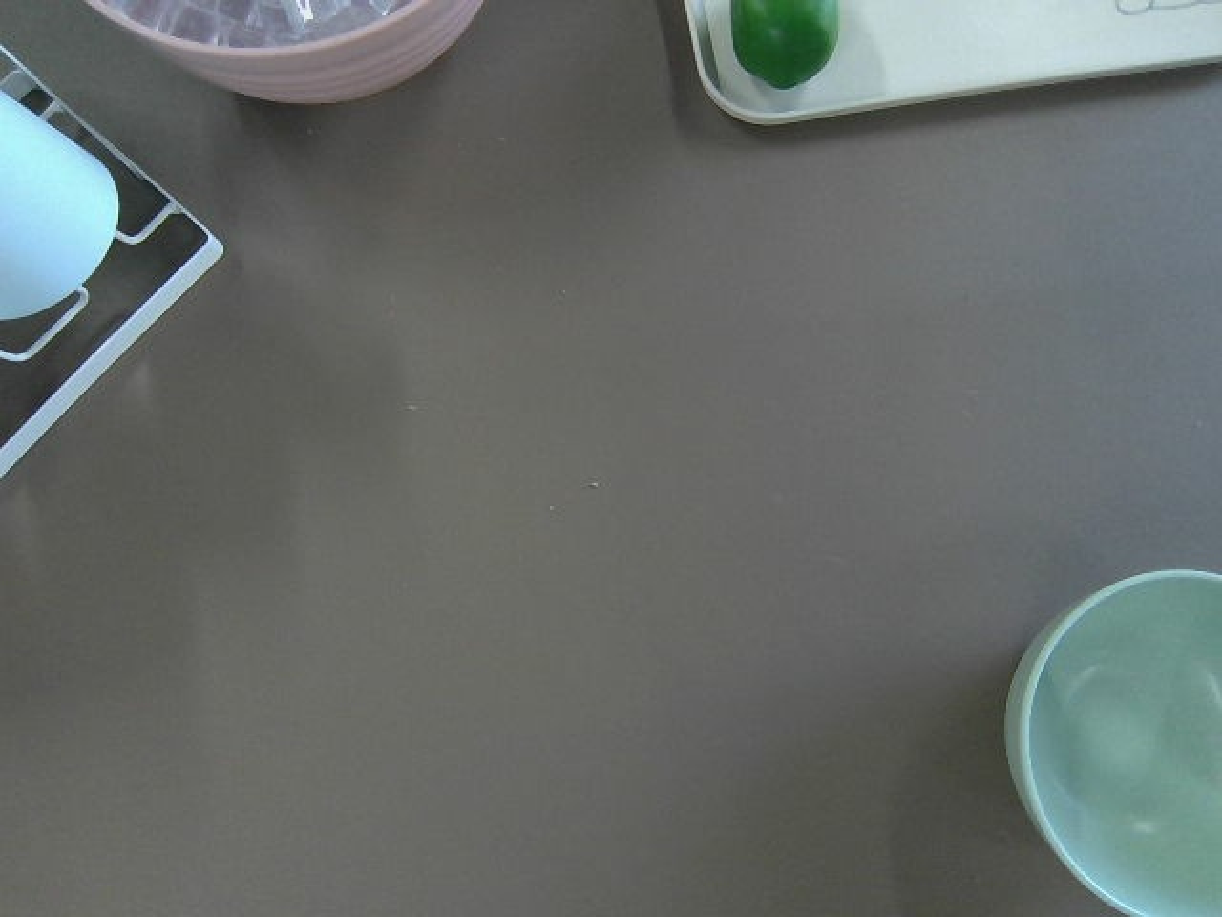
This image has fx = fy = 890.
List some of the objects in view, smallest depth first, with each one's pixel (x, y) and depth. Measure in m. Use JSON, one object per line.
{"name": "light blue cup", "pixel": [58, 201], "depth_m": 0.315}
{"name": "pink bowl", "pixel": [382, 54], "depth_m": 0.368}
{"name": "light blue cup", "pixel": [1114, 711], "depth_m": 0.392}
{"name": "green bell pepper", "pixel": [781, 42], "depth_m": 0.401}
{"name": "white dish rack", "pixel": [48, 360], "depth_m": 0.405}
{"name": "white tray", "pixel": [888, 52], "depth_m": 0.438}

